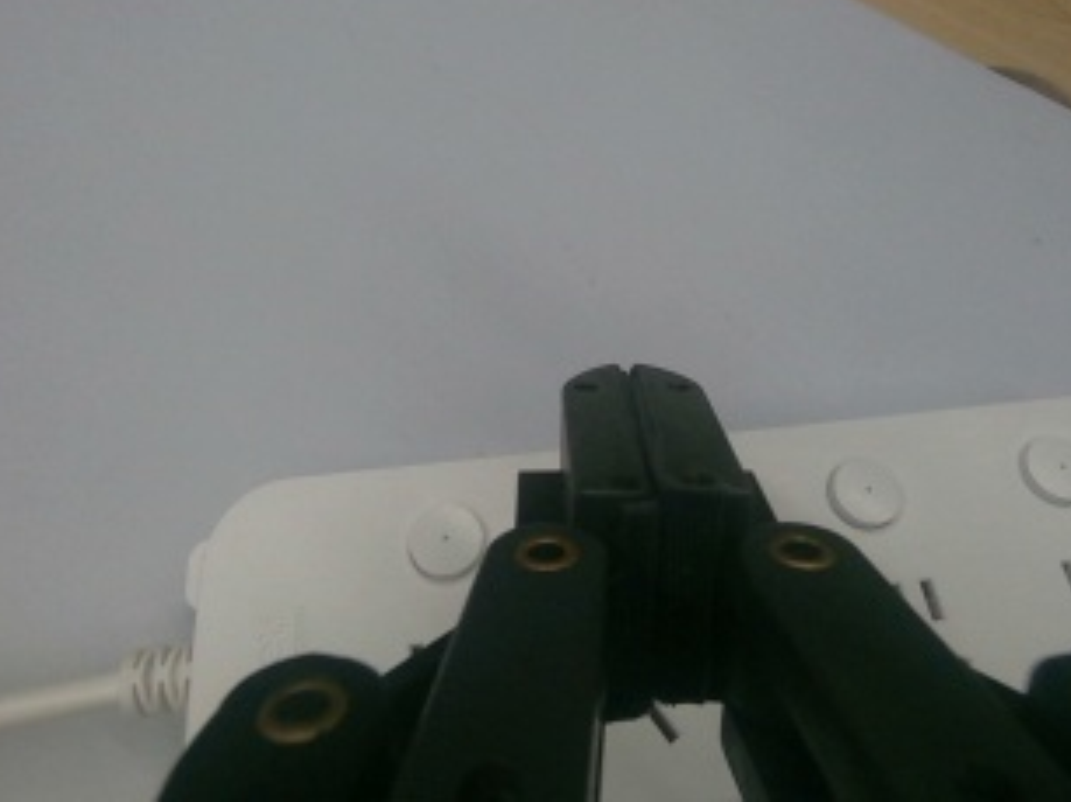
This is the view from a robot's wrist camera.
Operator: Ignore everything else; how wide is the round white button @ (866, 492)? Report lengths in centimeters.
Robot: 1.4cm.
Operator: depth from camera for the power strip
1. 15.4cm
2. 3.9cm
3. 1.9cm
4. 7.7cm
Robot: 1
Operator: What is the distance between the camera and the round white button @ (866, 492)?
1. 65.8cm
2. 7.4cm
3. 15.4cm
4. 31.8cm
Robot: 3
